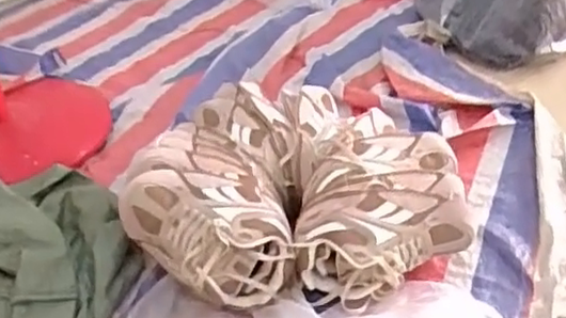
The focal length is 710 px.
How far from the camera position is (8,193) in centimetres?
114.0

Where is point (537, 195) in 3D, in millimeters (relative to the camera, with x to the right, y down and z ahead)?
(412, 60, 1132)

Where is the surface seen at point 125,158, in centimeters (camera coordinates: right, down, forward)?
(-30.1, 0.0, 136.3)

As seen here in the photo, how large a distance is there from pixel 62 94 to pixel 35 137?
20.6cm

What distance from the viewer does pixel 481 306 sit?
921 mm

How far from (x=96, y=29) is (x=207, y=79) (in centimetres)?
59.2

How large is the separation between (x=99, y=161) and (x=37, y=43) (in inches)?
33.77

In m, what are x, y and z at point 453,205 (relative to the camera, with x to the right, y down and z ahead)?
(0.234, 0.064, 0.960)

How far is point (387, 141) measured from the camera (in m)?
1.042

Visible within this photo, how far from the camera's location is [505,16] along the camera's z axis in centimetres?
146.6

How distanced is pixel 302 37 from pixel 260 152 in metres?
0.678

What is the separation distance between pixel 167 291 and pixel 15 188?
353 millimetres

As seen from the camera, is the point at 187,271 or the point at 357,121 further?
the point at 357,121

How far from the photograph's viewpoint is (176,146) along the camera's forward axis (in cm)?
107.3

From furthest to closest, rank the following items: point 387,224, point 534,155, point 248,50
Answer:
point 248,50
point 534,155
point 387,224

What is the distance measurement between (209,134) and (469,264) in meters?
0.441

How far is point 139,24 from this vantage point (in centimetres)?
197.8

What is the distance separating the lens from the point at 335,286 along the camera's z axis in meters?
0.969

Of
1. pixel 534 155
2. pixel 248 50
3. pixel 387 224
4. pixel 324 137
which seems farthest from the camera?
pixel 248 50

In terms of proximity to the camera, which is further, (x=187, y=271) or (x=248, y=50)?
(x=248, y=50)

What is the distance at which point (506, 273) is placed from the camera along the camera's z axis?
1019 millimetres

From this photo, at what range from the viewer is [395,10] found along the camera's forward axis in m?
1.759

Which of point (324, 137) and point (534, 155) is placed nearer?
point (324, 137)
